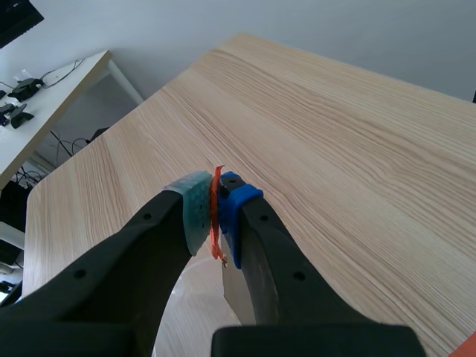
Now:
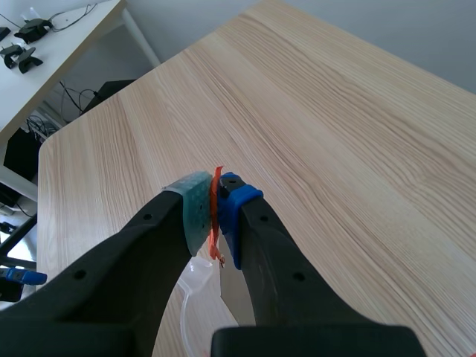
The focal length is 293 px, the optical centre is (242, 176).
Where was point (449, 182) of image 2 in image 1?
[418, 173]
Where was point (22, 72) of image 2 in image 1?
[14, 127]
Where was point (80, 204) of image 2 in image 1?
[66, 243]
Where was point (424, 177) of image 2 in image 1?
[393, 172]
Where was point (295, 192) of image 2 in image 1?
[271, 203]
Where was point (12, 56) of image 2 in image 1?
[5, 114]
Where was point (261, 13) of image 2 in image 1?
[231, 47]
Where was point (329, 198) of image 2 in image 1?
[305, 204]
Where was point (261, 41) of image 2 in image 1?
[232, 70]
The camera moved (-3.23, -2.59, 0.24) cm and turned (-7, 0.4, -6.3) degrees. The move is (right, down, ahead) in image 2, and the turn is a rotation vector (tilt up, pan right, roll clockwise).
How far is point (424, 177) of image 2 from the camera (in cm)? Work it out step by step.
Same point in image 1: (393, 172)
Lens distortion: small
With the camera's turn undone = (393, 172) rotated by (7, -0.4, 6.3) degrees = (393, 153)
Shift in x = 393 - 424 = -31 px
Pixels from centre = 393 - 242 = 151 px
Depth = (focal length * move right - pixels from centre * move ahead) / shift = (293 * (-3.23) - 151 * 0.24) / (-31) = (-946.39 - 36.24) / (-31) = -982.63 / (-31) = 31.7 cm
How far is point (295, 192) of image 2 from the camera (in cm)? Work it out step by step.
Same point in image 1: (271, 203)
Lens distortion: small
With the camera's turn undone = (271, 203) rotated by (7, -0.4, 6.3) degrees = (268, 170)
Shift in x = 268 - 295 = -27 px
Pixels from centre = 268 - 242 = 26 px
Depth = (focal length * move right - pixels from centre * move ahead) / shift = (293 * (-3.23) - 26 * 0.24) / (-27) = (-946.39 - 6.24) / (-27) = -952.63 / (-27) = 35.3 cm
